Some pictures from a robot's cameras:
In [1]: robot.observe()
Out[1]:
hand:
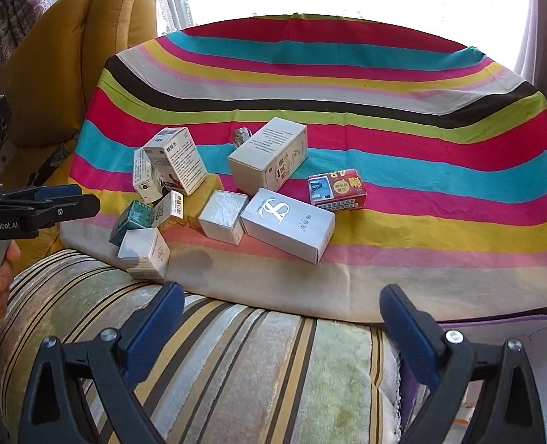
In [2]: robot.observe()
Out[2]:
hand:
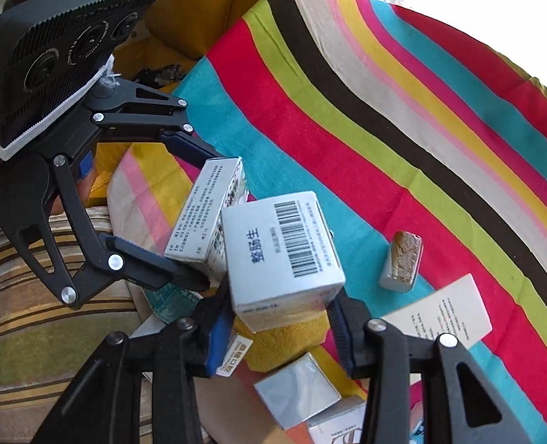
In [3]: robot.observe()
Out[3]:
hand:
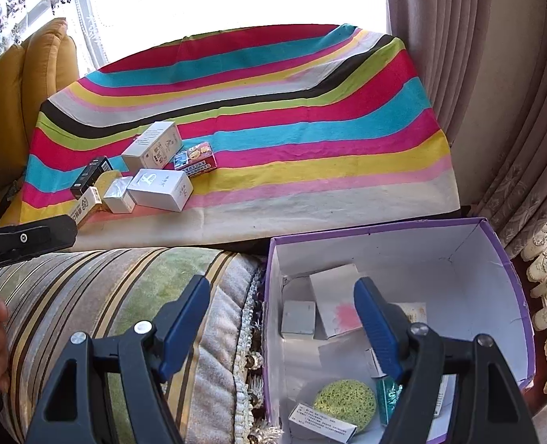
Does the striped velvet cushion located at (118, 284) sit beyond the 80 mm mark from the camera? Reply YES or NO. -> YES.
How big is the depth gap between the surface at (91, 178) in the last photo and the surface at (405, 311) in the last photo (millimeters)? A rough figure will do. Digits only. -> 57
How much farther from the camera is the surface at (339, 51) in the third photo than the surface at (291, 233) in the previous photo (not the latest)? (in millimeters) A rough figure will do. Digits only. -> 414
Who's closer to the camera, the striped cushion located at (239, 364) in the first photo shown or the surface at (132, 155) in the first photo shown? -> striped cushion located at (239, 364) in the first photo shown
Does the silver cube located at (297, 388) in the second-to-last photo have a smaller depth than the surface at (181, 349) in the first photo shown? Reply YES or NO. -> YES.
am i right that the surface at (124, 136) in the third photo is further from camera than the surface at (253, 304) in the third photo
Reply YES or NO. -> YES.
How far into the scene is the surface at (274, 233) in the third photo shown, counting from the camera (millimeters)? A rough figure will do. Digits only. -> 274
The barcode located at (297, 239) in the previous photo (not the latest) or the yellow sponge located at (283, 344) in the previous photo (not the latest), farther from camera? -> yellow sponge
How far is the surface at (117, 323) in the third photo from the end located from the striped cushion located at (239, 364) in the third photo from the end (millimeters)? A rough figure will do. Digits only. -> 104
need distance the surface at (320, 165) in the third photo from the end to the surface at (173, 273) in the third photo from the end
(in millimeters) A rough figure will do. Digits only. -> 225
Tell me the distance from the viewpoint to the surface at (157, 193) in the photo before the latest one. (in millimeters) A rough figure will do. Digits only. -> 257
